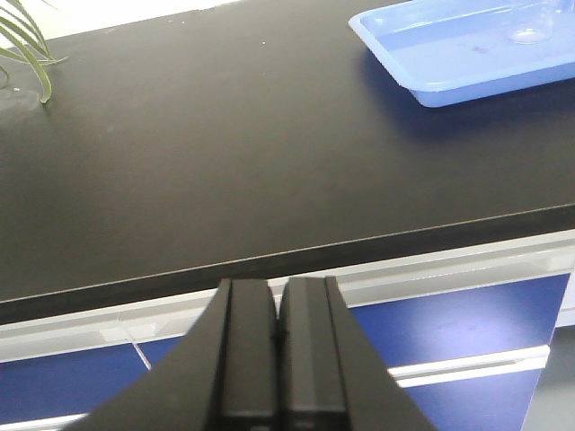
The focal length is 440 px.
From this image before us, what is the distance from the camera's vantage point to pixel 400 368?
44.6cm

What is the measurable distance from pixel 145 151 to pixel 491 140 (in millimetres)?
320

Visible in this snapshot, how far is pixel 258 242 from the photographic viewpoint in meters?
0.311

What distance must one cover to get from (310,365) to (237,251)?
0.776ft

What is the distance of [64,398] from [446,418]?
42.1cm

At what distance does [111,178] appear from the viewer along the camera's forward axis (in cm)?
41.9

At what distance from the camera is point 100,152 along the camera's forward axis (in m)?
0.465

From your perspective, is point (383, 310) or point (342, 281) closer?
point (342, 281)

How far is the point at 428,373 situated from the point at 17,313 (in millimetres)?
382

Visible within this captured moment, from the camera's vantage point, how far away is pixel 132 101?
0.559 meters

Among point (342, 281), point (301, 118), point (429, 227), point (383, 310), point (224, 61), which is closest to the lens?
point (429, 227)

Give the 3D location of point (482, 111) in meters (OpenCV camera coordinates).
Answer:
(0.177, -0.075, 0.387)

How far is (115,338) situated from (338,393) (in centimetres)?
37.1

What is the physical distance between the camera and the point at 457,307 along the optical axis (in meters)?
0.387

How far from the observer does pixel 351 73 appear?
1.648 feet

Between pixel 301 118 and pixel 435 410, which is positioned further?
pixel 435 410

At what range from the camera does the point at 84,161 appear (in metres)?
0.456

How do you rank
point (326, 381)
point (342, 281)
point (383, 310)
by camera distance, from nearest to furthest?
1. point (326, 381)
2. point (342, 281)
3. point (383, 310)

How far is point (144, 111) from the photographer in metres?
0.527

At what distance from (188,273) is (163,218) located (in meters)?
0.067

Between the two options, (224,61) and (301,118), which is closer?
(301,118)

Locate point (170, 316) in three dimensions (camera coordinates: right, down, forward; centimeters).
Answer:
(-9.4, 10.2, 37.6)

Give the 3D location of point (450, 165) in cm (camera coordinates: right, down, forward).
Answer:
(13.0, -2.4, 33.8)
